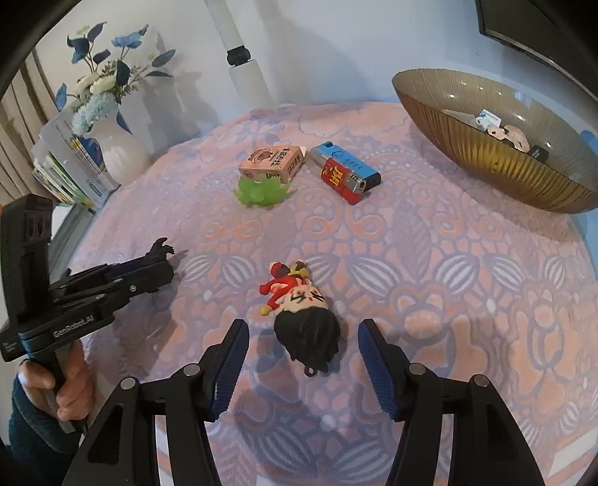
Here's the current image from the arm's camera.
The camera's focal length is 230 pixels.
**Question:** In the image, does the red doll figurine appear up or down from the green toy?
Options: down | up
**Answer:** down

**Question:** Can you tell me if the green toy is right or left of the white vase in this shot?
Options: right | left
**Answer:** right

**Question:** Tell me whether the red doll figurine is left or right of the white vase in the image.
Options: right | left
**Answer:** right

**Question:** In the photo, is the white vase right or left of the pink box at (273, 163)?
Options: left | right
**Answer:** left

